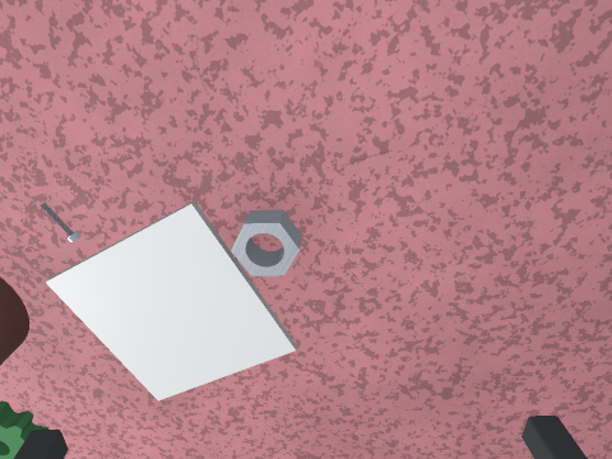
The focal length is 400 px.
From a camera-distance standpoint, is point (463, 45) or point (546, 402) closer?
point (463, 45)

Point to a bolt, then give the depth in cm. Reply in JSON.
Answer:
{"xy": [61, 223], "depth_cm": 18.2}

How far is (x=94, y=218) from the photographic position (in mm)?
183

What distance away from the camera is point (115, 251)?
0.186 meters

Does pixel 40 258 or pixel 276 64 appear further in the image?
pixel 40 258

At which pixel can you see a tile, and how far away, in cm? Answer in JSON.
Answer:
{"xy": [174, 305], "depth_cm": 19.8}

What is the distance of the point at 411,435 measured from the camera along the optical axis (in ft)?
0.776

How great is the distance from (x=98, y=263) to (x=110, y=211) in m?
0.028

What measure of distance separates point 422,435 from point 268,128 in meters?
0.196

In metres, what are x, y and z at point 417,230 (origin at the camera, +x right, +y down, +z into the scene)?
(0.048, 0.000, 0.177)

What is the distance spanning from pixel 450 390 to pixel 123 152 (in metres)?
0.202

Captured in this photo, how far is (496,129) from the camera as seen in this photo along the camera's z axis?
0.155 metres

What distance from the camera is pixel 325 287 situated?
193 millimetres

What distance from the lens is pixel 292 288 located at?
19.5 centimetres

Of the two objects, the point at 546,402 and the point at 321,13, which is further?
the point at 546,402

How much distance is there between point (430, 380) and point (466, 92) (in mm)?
147

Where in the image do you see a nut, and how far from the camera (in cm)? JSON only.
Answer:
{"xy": [260, 256], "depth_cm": 18.0}

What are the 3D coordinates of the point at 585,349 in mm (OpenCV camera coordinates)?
(136, 59, 201)

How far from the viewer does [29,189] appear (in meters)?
0.178

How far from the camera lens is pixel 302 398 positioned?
0.228m
